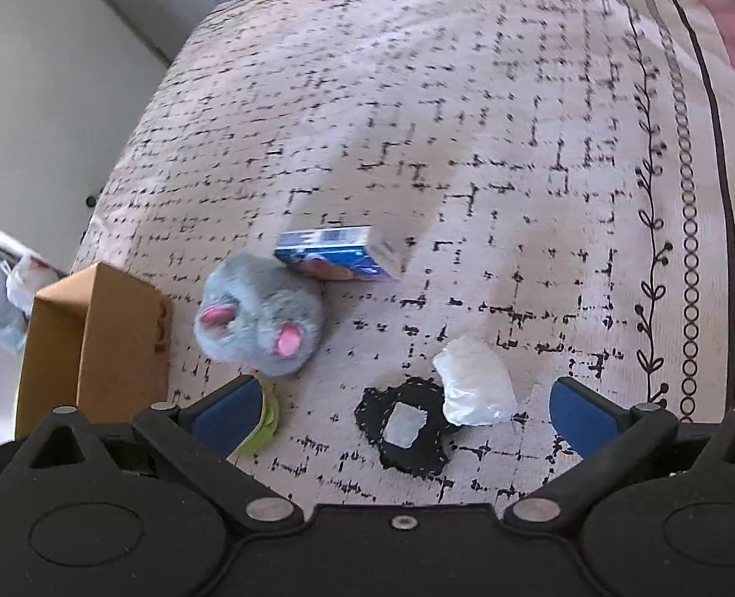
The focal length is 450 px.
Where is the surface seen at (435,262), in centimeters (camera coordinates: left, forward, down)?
(-4.5, 29.7, -2.3)

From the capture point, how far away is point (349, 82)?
0.412 meters

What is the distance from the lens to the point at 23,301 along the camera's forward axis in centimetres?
121.3

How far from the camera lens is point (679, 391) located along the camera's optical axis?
206 mm

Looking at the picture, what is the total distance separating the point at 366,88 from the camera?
39.1cm

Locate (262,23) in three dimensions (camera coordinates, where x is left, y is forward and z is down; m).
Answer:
(0.160, 0.556, -0.392)

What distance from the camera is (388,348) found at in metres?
0.290

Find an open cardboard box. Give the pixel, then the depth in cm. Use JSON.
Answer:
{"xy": [106, 325], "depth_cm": 33.6}

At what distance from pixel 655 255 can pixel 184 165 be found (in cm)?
50.1

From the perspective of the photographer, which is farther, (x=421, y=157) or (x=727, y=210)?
(x=421, y=157)

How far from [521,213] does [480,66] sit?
151 mm

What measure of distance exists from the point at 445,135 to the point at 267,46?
13.68 inches

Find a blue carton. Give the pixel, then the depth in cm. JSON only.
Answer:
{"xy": [340, 255], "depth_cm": 27.6}

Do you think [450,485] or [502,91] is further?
[502,91]

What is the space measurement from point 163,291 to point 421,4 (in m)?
0.412

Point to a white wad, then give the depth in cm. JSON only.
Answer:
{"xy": [473, 379], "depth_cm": 22.2}

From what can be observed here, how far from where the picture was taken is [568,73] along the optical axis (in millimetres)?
303

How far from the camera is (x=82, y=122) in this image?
129.8 centimetres

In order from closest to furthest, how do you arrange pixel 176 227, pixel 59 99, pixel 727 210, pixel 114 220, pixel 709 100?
pixel 727 210
pixel 709 100
pixel 176 227
pixel 114 220
pixel 59 99

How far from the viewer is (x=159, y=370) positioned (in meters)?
0.381
